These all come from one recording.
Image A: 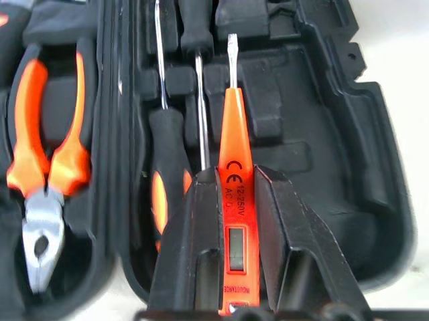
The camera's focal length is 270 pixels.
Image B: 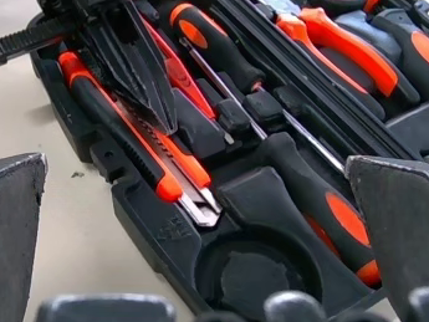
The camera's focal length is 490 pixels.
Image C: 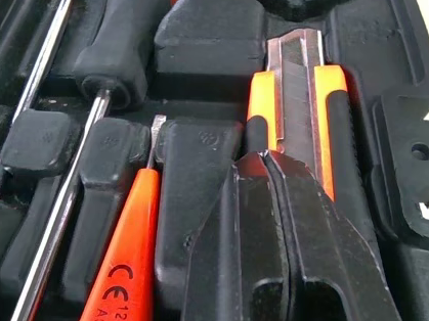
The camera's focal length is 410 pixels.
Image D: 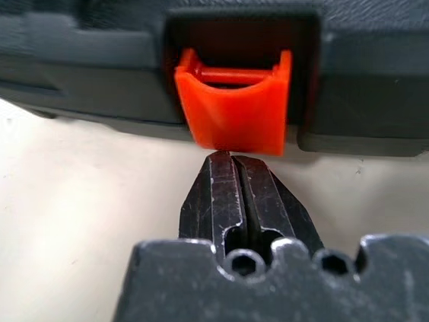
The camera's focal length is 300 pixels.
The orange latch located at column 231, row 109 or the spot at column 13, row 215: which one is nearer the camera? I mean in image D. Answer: The orange latch located at column 231, row 109
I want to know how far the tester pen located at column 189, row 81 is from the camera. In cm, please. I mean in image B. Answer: 28.6 cm
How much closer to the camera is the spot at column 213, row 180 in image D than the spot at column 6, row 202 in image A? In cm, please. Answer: 6.1 cm
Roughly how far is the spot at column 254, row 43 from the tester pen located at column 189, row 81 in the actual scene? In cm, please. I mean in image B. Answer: 5.8 cm
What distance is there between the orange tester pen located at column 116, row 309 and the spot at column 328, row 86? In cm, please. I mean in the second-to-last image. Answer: 8.3 cm
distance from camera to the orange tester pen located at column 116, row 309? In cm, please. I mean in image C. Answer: 8.8 cm
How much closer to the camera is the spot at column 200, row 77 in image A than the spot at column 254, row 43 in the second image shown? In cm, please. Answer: 15.9 cm
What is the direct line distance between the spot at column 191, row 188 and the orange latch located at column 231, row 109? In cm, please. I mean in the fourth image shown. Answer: 2.3 cm
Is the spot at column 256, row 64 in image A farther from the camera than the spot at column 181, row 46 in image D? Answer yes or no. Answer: Yes
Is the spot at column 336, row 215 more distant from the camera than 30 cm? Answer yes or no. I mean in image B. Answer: No
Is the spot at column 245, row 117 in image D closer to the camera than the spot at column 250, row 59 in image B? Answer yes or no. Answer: Yes
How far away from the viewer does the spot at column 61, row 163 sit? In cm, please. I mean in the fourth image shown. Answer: 12.8 cm
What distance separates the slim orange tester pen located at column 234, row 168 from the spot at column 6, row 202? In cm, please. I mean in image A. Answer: 12.6 cm
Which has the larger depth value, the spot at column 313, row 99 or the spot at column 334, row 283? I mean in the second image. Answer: The spot at column 313, row 99
